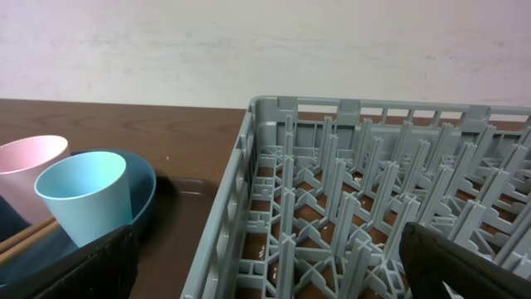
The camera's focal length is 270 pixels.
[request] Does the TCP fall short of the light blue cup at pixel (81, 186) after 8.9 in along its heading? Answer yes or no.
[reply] no
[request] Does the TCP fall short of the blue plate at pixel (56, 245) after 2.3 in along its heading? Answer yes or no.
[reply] yes
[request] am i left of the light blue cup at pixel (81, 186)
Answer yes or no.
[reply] no
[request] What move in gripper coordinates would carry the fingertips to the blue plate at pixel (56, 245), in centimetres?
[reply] 22.2 cm to the left, 14.1 cm down, 14.2 cm forward
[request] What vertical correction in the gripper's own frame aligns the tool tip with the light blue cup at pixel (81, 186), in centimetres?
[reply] 8.4 cm down
